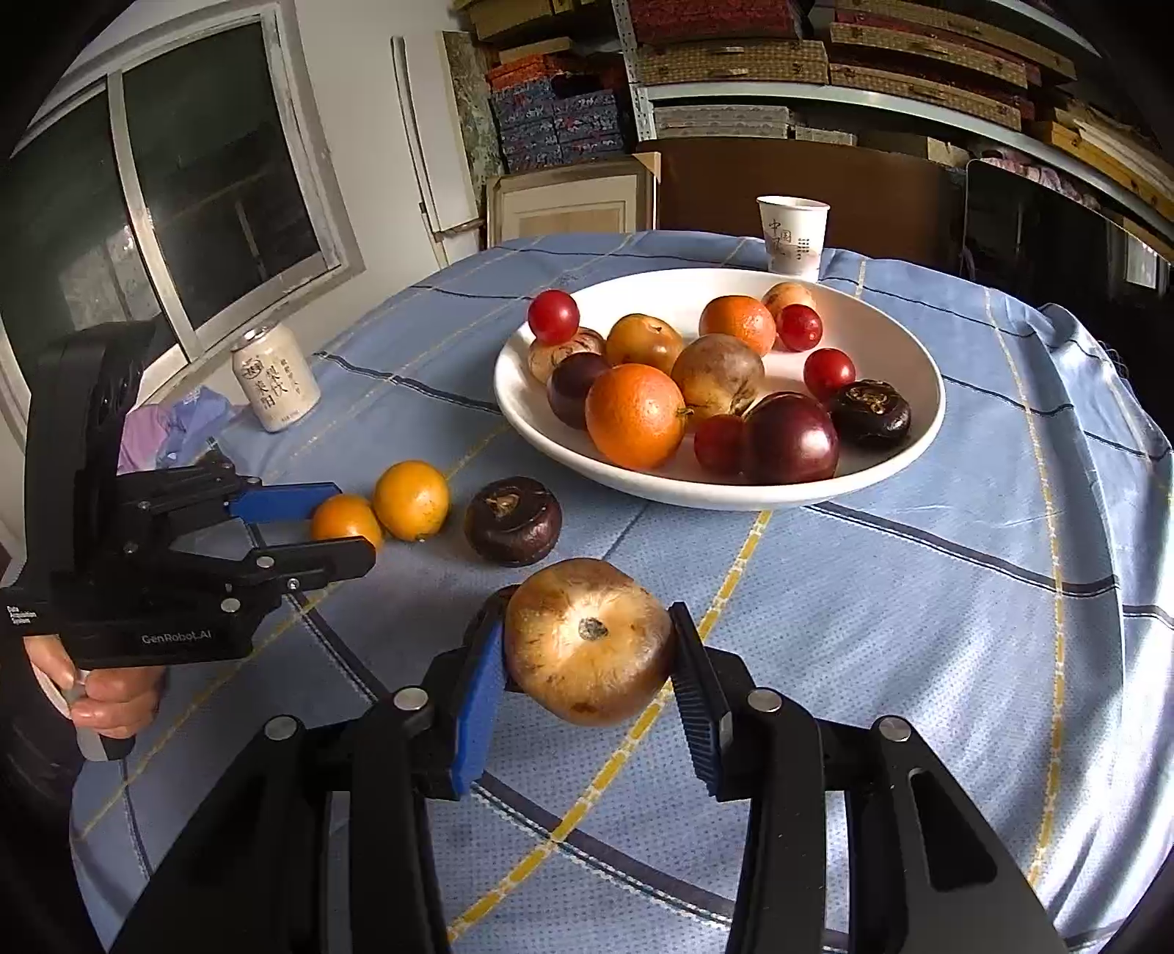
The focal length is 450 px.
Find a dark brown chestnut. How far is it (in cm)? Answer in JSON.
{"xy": [511, 518], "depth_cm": 17.6}
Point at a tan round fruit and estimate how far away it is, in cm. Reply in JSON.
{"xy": [588, 641], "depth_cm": 10.5}
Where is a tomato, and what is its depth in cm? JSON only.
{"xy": [552, 316], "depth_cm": 22.4}
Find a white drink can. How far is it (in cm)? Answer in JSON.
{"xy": [271, 369], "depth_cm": 29.2}
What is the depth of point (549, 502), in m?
0.18
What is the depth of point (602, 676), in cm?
10.1
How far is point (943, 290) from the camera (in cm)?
33.5
